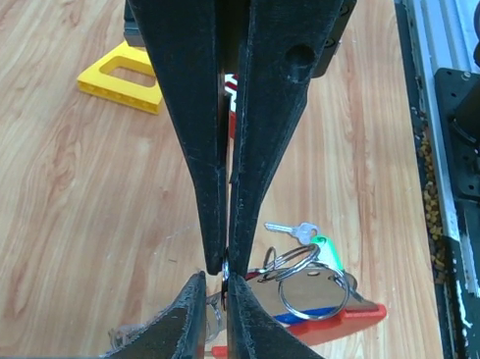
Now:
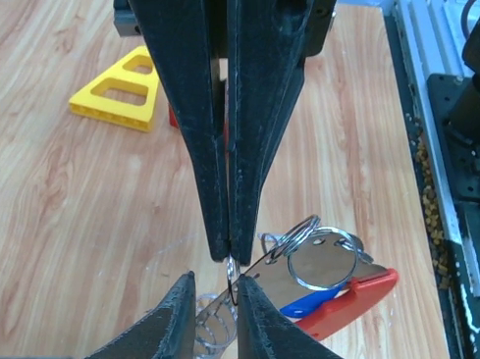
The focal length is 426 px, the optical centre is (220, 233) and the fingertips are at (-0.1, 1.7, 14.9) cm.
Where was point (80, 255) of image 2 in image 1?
[88, 237]
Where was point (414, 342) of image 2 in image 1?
[410, 335]
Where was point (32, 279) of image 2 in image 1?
[41, 259]
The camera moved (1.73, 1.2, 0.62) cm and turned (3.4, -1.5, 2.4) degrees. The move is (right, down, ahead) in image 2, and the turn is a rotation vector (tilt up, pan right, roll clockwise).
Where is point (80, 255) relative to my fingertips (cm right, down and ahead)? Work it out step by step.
In image 1: (88, 237)
Lens distortion: small
With the camera's turn undone = (88, 237) rotated by (-3.4, 1.5, -2.4) degrees = (101, 267)
Disparity in x = 101 - 80 = 21 px
Pixels from centre = 101 - 220 = -119 px
Depth = (focal length * move right - pixels from centre * move ahead) / disparity = (426 * 1.73 - (-119) * 0.62) / 21 = (736.98 - (-73.78)) / 21 = 810.76 / 21 = 38.6 cm
Right of the camera = (x - centre x) * depth / focal length = (80 - 220) * 38.6 / 426 = -12.7 cm
Down from the camera = (y - centre y) * depth / focal length = (255 - 233) * 38.6 / 426 = 2.0 cm
Offset = (right, down, depth) - fingertips = (-12.7, 2.0, 38.6) - (-0.1, 1.7, 14.9) = (-12.6, 0.3, 23.7) cm
Between the fingers? no
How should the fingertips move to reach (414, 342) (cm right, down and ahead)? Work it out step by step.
In image 1: (410, 335)
Lens distortion: small
With the camera's turn undone = (410, 335) rotated by (-3.4, 1.5, -2.4) degrees = (431, 355)
Disparity in x = 431 - 414 = 17 px
Pixels from centre = 431 - 220 = 211 px
Depth = (focal length * move right - pixels from centre * move ahead) / disparity = (426 * 1.73 - 211 * 0.62) / 17 = (736.98 - 130.82) / 17 = 606.16 / 17 = 35.7 cm
Right of the camera = (x - centre x) * depth / focal length = (414 - 220) * 35.7 / 426 = 16.3 cm
Down from the camera = (y - centre y) * depth / focal length = (342 - 233) * 35.7 / 426 = 9.1 cm
Offset = (right, down, depth) - fingertips = (16.3, 9.1, 35.7) - (-0.1, 1.7, 14.9) = (16.4, 7.4, 20.8) cm
Between the fingers? no
